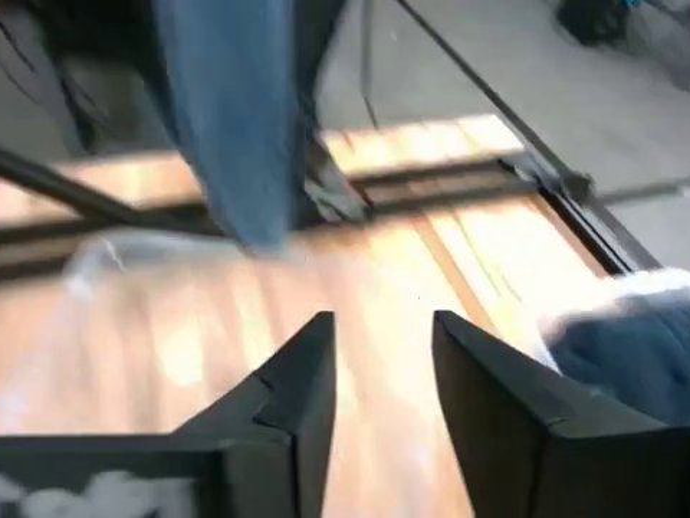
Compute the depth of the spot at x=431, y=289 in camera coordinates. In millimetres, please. 545 millimetres.
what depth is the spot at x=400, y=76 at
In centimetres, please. 252.9 centimetres.
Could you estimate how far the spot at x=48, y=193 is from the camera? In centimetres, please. 43.5 centimetres.
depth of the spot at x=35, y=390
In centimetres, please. 42.3 centimetres.
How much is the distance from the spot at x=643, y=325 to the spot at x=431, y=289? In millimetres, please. 239 millimetres.
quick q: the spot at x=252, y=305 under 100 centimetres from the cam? Yes.
